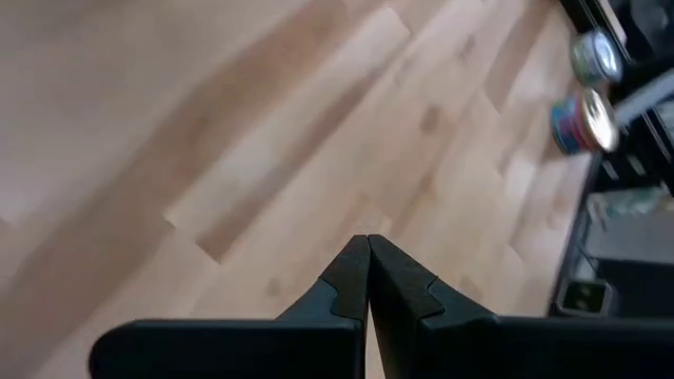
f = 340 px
Q: What's the distance from my viewpoint to the point at 241,279 in inches? Reply in plain English.
A: That's 8.4 inches.
Q: how far away is the point at 24,270 from the camera in this shot
Report lengths in inches. Reply in plain English.
A: 6.4 inches from the camera.
Q: From this vantage point, how far off is the point at 171,67 in inches? Reply in plain English.
A: Approximately 8.3 inches.
Q: Let me check the distance from the point at 171,67 to the point at 159,102. Report lengths in inches. Reply in plain English.
A: I'd say 1.0 inches.
Q: Tell me the distance between the camera and the point at 159,102. Report lengths in inches. Reply in plain English.
A: It's about 8.1 inches away.
